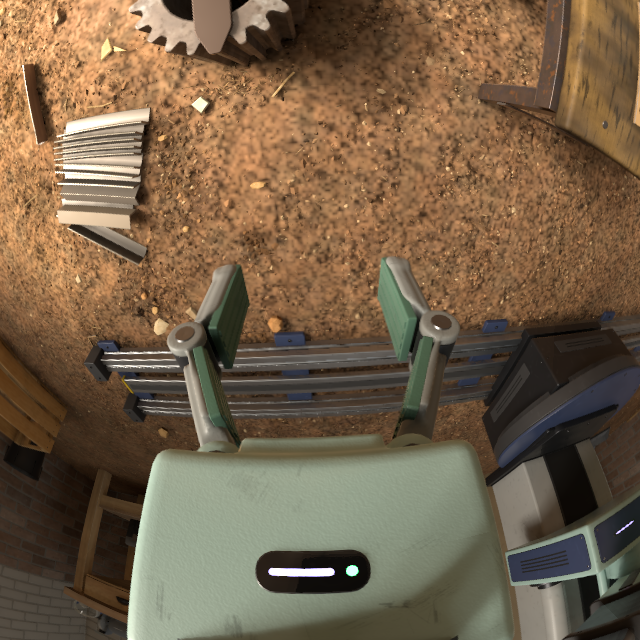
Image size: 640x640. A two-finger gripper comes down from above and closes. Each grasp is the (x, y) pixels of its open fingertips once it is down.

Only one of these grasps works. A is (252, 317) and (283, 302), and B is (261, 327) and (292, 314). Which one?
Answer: B

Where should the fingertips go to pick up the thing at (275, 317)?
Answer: [[262, 319], [289, 322]]

